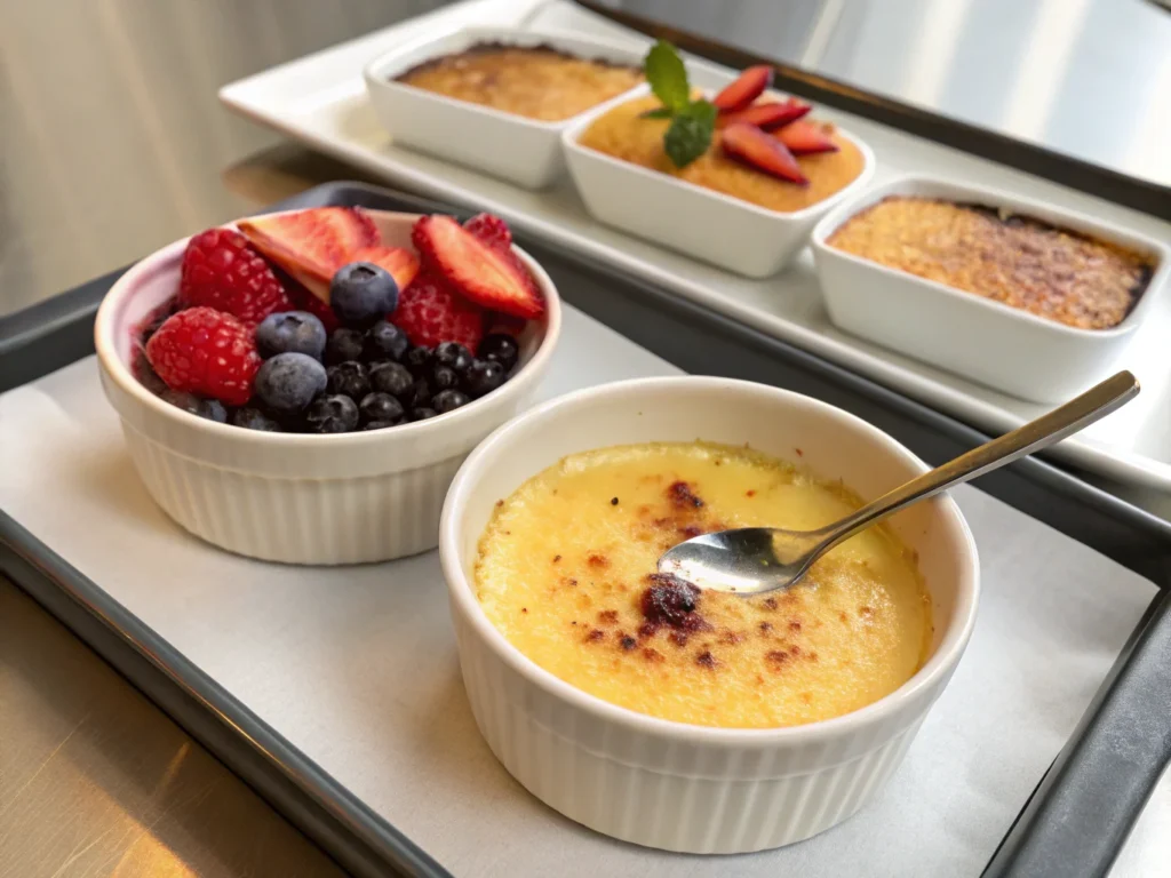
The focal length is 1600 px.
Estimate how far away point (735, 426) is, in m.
0.36
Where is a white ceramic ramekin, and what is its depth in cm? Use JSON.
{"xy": [660, 751], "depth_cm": 28.8}
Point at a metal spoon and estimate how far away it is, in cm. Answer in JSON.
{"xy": [802, 548], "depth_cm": 33.3}
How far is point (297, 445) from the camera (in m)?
0.34
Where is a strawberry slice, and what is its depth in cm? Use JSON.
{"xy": [311, 241], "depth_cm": 38.3}
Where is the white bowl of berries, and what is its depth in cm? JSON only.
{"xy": [324, 373], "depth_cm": 35.0}
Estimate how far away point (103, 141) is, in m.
0.64
